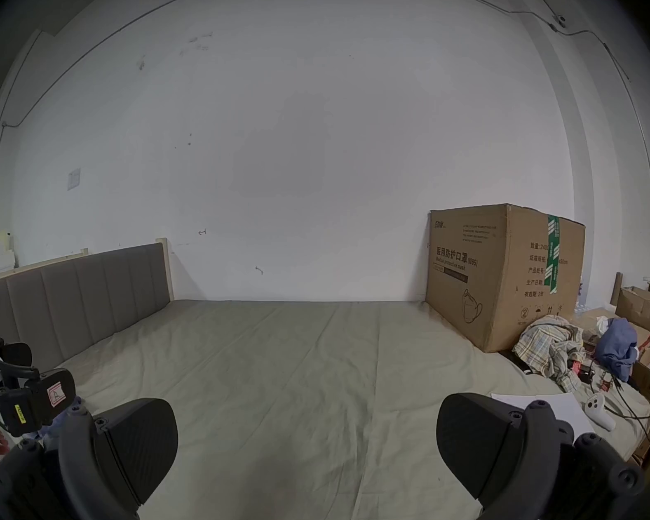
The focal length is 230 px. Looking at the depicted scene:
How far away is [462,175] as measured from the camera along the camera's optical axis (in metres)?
1.138

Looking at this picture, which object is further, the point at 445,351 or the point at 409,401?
the point at 445,351

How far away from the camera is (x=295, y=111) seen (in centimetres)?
111.9

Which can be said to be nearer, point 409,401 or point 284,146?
point 409,401

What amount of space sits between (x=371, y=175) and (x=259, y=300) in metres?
0.907

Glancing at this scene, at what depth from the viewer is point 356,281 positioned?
1.246 m

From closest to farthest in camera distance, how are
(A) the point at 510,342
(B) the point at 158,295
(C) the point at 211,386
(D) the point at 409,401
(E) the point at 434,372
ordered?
(D) the point at 409,401 → (C) the point at 211,386 → (E) the point at 434,372 → (A) the point at 510,342 → (B) the point at 158,295

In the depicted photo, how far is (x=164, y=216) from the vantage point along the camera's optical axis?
120.6 centimetres

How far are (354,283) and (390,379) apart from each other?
71.9cm

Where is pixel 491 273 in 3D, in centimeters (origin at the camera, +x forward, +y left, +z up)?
(67.7, -56.9, -3.2)

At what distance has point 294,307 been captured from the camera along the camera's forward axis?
1.143 m

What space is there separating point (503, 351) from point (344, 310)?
2.344 ft

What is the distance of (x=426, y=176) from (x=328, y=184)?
53.4cm

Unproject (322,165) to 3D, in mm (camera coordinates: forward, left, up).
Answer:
(1165, 8, 495)

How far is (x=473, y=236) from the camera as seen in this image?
78.8 centimetres

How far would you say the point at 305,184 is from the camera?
3.874 feet

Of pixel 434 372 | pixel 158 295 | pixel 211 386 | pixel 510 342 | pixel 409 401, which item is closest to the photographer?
pixel 409 401

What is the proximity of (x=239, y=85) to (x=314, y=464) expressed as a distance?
167.9 cm

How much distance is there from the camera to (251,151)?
1.155 m

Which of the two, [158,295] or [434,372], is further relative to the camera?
[158,295]

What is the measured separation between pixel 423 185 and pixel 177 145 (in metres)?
1.444

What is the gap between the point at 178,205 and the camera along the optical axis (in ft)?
3.927

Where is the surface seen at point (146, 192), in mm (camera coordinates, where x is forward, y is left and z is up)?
(1185, 1132, 464)
